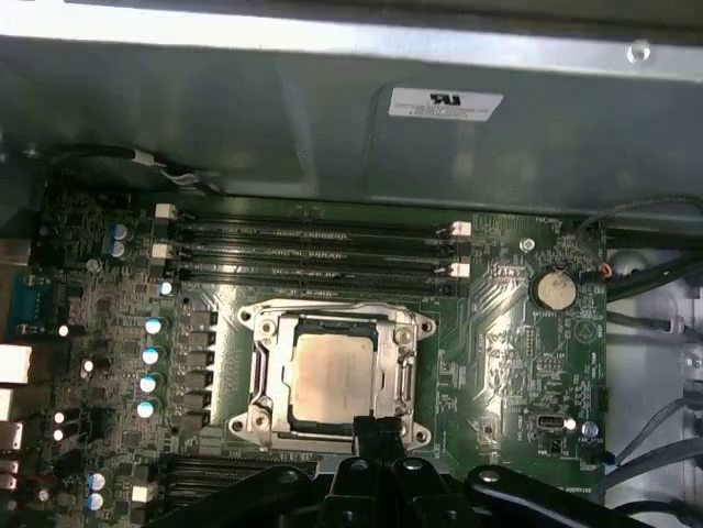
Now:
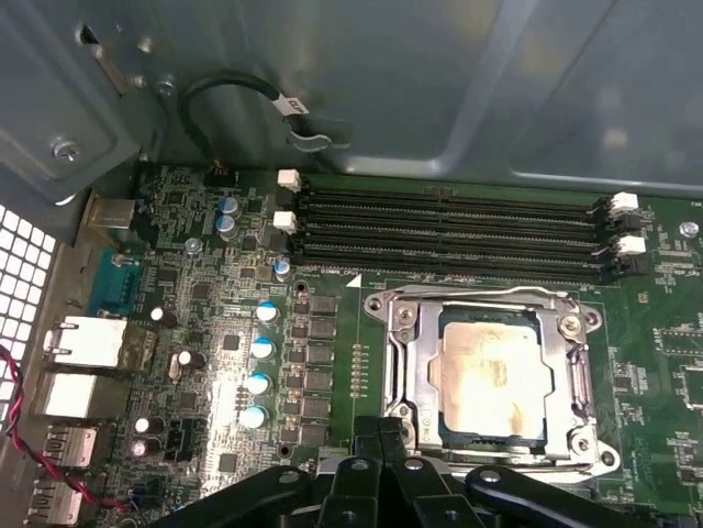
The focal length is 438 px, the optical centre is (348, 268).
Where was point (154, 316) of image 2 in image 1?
[61, 332]
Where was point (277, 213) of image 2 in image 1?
[155, 246]
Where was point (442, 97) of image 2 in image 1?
[277, 156]
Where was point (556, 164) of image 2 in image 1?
[405, 193]
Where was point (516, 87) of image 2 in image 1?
[333, 156]
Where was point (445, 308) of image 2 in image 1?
[301, 321]
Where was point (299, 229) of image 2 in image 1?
[178, 255]
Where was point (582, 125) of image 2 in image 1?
[408, 175]
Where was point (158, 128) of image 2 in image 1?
[37, 182]
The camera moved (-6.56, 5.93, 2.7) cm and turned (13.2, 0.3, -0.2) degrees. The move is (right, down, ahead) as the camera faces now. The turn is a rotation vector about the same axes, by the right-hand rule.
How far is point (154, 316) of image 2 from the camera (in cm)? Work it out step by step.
Match in image 1: (61, 332)
Lens distortion: small
Without the rotation = (61, 332) rotated by (-13.2, -0.3, 0.2) degrees = (39, 440)
Parallax in y = 440 − 316 = 124 px
Pixels from centre = 440 − 268 = 172 px
Depth = (focal length × move down − pixels from centre × move ahead) / parallax = (438 × 5.93 − 172 × 2.7) / 124 = (2597.34 − 464.4) / 124 = 2132.94 / 124 = 17.2 cm
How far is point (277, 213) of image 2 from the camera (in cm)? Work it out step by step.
Match in image 1: (155, 246)
Lens distortion: small
Without the rotation = (155, 246) rotated by (-13.2, -0.3, 0.2) degrees = (149, 347)
Parallax in y = 347 − 213 = 134 px
Pixels from centre = 347 − 268 = 79 px
Depth = (focal length × move down − pixels from centre × move ahead) / parallax = (438 × 5.93 − 79 × 2.7) / 134 = (2597.34 − 213.3) / 134 = 2384.04 / 134 = 17.8 cm
